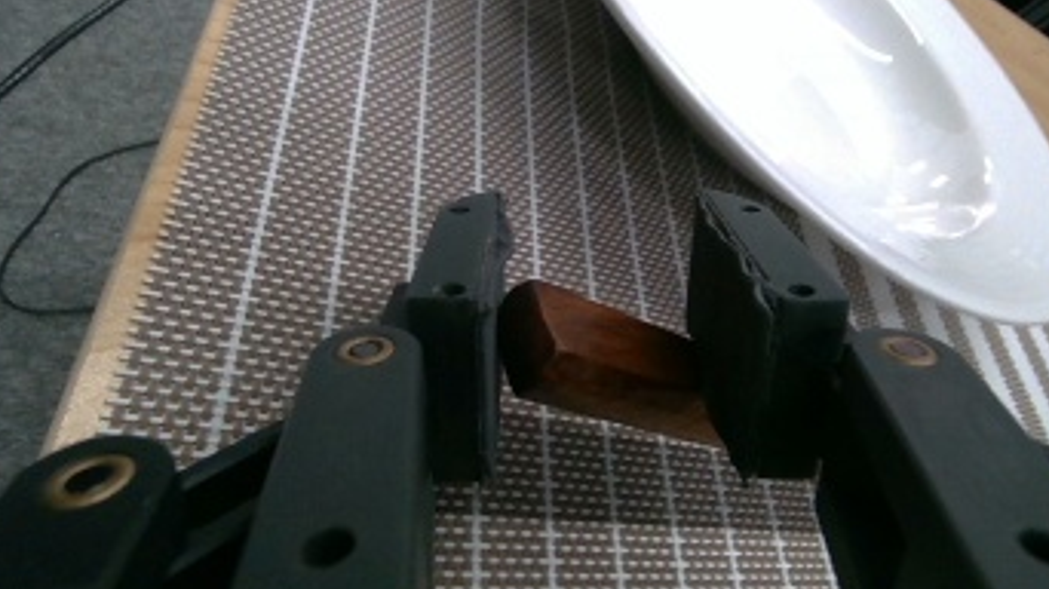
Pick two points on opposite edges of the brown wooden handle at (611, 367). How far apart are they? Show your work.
Real span ≈ 1.5 cm
Edges: (597, 417), (627, 317)
Span in the image = sqrt((627 - 597)^2 + (417 - 317)^2) = 104 px
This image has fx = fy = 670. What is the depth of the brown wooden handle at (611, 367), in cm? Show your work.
Depth = focal length * real span / span in the image = 670 * 1.5 / 104 = 9.7 cm
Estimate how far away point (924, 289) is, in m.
0.133
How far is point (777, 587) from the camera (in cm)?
12.3
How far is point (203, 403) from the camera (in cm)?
8.9
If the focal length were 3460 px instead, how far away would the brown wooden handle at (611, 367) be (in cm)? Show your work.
Depth = focal length * real span / span in the image = 3460 * 1.5 / 104 = 49.9 cm
